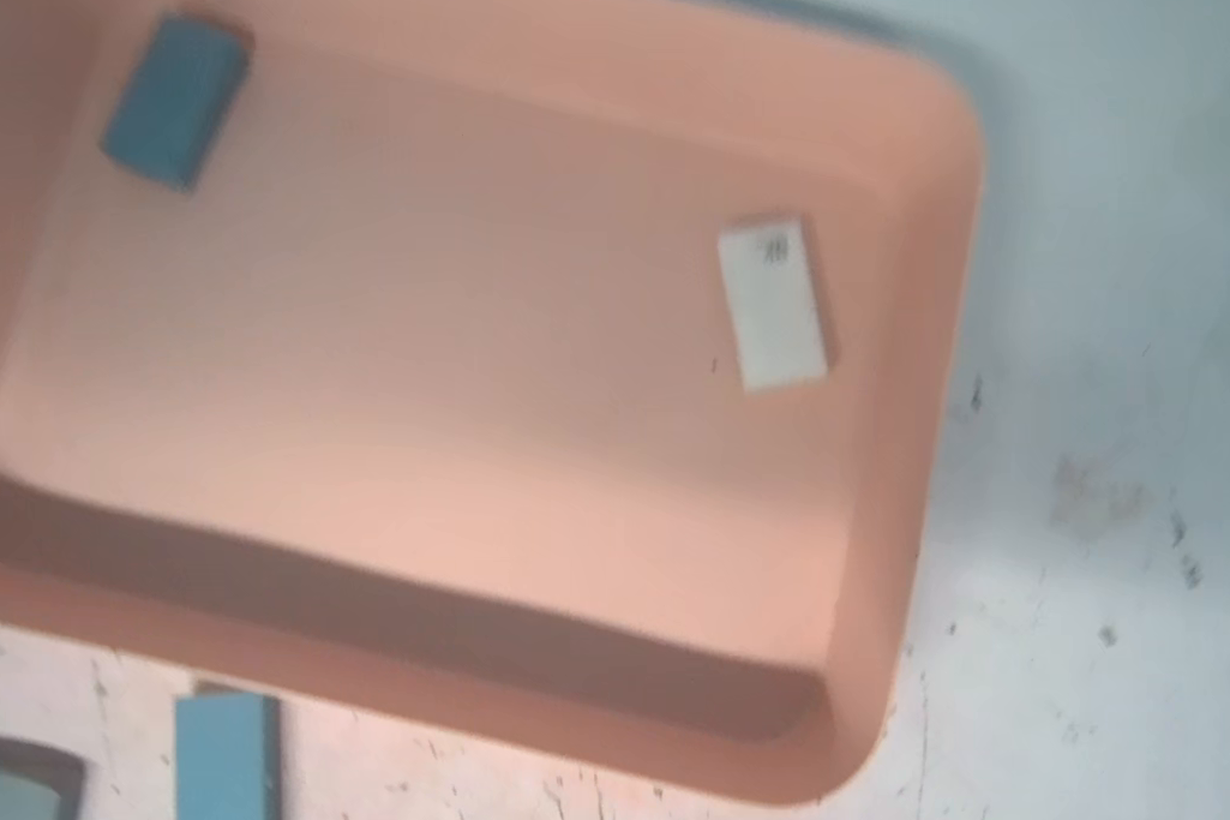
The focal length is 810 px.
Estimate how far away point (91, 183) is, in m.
0.255
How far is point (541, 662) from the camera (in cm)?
24.1
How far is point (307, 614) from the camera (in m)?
0.241
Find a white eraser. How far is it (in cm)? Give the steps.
Position in the image: (762, 252)
Edge pixels: (757, 224), (787, 383)
Apparent size = √((787 − 757)² + (383 − 224)²) = 162 px
True size ≈ 4.9 cm
Distance = focal length × true size ÷ apparent size = 810 × 4.9 ÷ 162 = 24.5 cm
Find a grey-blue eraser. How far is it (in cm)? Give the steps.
Position in the image: (186, 77)
Edge pixels: (142, 174), (211, 23)
Apparent size = √((211 − 142)² + (174 − 23)²) = 166 px
True size ≈ 5.0 cm
Distance = focal length × true size ÷ apparent size = 810 × 5.0 ÷ 166 = 24.4 cm
